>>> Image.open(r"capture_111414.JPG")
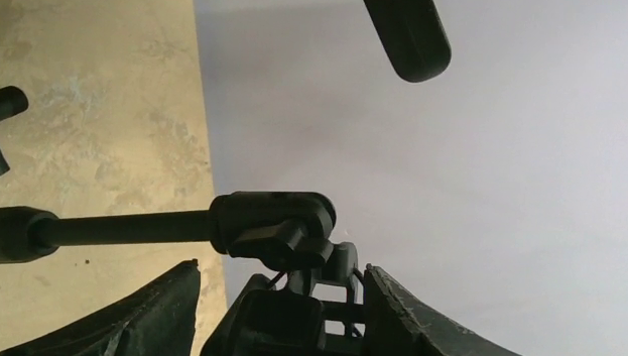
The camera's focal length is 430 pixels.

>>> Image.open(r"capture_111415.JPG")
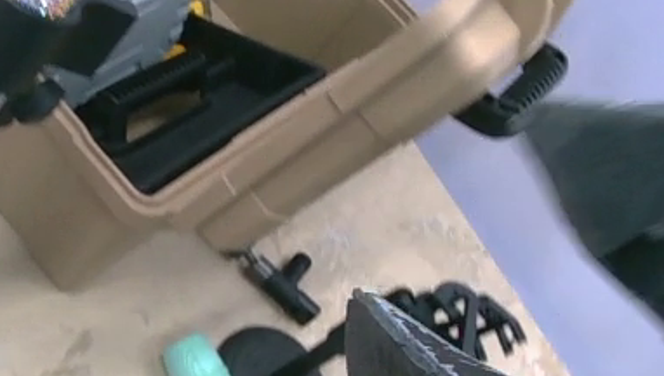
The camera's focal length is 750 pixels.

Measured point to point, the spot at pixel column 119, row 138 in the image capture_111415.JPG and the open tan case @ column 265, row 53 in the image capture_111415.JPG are 0.188m apart.
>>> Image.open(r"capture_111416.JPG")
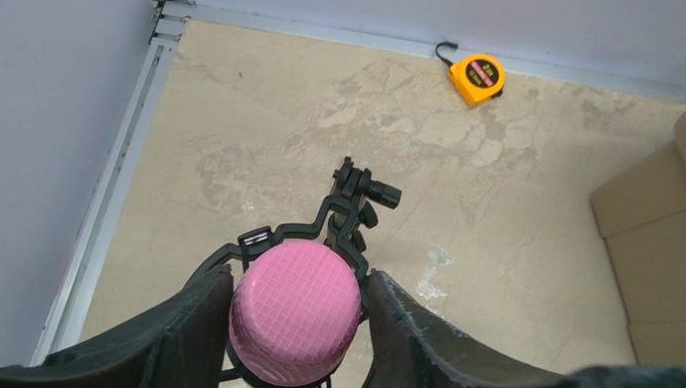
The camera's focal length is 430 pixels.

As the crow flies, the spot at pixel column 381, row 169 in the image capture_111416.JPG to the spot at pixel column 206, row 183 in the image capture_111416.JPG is 0.199m.
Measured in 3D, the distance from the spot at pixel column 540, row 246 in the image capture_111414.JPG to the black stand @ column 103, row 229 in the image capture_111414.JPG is 0.520m.
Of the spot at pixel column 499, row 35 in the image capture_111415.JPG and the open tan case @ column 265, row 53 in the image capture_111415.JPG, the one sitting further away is the open tan case @ column 265, row 53 in the image capture_111415.JPG.
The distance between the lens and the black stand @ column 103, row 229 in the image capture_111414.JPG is 0.162m.
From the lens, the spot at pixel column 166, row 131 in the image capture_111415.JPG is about 0.659m away.
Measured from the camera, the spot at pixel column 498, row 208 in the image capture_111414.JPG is 0.543m away.
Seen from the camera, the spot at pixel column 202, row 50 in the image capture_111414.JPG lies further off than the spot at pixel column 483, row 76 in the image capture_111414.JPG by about 0.086m.
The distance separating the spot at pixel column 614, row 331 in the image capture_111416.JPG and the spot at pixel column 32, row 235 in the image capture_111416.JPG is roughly 0.610m.
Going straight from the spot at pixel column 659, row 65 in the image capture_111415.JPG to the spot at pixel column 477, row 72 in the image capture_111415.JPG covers 0.569m.
